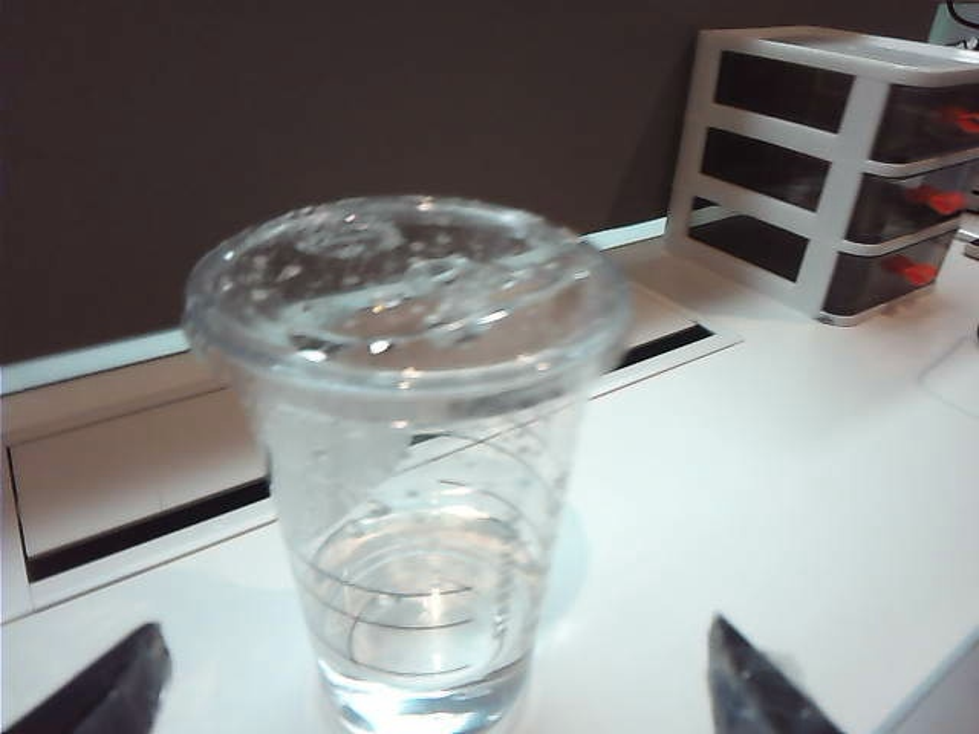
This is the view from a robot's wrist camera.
Along the gripper's pointing direction, would the coffee cup lie beyond a 31 mm advance? Yes or no?
Yes.
how far left or right do the fingers have to go to be in line with the coffee cup
Use millimeters. Number only. Use signs: + is right.
-9
